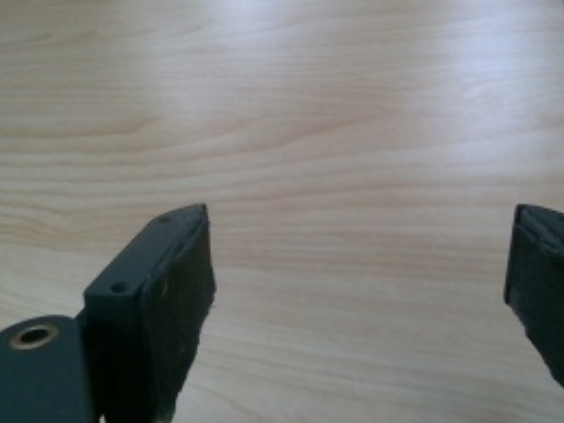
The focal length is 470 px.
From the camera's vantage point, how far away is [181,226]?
91mm

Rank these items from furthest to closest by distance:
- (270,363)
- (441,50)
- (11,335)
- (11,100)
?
(11,100) > (441,50) > (270,363) > (11,335)

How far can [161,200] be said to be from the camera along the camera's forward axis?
199mm

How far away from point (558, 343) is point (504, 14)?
0.23 metres

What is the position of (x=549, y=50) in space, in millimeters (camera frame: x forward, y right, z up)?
(219, 131, 79)

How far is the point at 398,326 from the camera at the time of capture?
0.455 ft

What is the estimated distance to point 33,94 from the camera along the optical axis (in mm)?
289

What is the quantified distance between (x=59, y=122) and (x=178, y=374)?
0.22 m

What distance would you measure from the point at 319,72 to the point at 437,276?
13.7cm

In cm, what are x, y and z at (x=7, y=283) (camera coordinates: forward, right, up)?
(18.5, -10.2, -2.7)

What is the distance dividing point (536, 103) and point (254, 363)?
0.16 metres

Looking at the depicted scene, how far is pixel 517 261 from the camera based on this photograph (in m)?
0.09

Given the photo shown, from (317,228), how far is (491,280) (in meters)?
0.06

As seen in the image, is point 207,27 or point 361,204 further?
point 207,27

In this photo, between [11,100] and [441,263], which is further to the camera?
[11,100]

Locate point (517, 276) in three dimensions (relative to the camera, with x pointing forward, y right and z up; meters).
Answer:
(0.091, 0.048, -0.013)

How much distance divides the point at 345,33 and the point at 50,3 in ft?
0.88

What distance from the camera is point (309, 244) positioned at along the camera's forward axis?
16.7 centimetres

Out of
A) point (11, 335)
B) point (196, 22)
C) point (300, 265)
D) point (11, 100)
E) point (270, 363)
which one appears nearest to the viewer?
point (11, 335)

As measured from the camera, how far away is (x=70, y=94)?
28.0cm

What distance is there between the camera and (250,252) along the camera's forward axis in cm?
17.0

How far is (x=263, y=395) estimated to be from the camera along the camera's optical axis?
134 mm

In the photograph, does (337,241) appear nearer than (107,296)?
No
